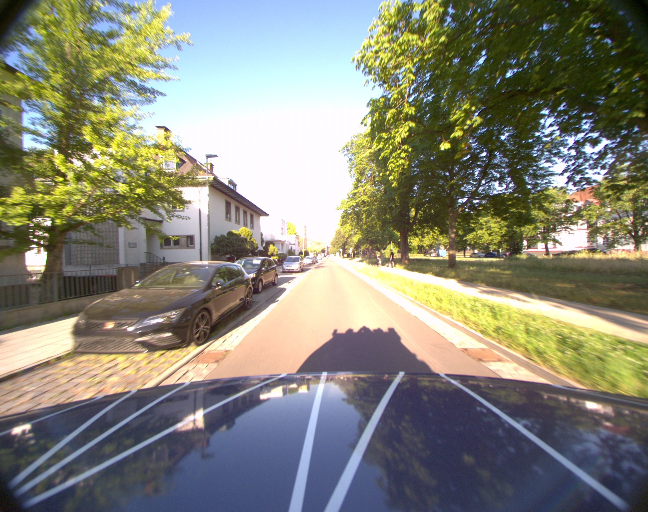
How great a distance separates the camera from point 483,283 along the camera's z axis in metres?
10.8

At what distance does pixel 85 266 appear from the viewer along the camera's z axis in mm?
15596

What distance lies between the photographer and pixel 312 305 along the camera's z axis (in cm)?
764

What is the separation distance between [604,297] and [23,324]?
1508cm

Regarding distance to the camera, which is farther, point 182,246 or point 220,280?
point 182,246

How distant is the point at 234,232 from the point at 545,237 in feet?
146

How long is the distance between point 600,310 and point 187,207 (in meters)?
12.5

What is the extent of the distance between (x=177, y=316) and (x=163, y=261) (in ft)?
53.3

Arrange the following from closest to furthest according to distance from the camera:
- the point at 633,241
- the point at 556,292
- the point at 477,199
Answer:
the point at 556,292 → the point at 477,199 → the point at 633,241

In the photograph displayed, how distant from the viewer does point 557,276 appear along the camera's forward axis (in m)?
12.0

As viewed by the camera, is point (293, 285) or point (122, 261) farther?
point (122, 261)

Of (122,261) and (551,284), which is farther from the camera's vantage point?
(122,261)

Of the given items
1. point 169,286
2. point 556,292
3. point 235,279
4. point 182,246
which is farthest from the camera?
point 182,246

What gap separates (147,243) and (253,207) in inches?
475

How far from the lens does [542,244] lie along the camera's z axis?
112ft

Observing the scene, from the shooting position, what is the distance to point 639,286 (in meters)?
8.99

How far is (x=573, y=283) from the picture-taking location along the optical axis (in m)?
10.6

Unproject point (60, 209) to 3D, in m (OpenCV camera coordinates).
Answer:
(-6.53, -1.20, 5.62)

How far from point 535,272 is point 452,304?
993 cm

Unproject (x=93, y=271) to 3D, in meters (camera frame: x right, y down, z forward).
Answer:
(-15.81, 0.85, 15.55)

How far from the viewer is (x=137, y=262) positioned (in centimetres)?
1668

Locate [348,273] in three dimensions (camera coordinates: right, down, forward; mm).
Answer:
(2489, 1587, 24414)

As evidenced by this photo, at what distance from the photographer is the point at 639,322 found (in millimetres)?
5053
